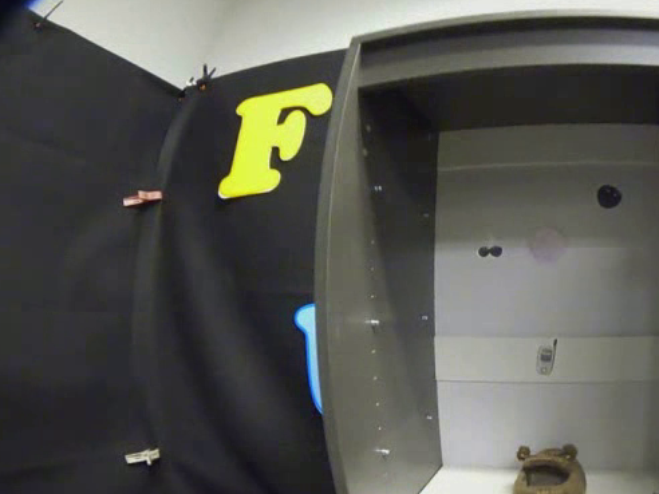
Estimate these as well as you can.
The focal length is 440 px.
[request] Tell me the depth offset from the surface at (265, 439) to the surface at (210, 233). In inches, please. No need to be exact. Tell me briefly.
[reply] 6 inches, approximately.
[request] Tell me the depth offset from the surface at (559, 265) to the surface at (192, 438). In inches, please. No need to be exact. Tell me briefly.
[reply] 14 inches, approximately.
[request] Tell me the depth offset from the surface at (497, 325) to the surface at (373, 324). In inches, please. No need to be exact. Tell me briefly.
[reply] -5 inches, approximately.
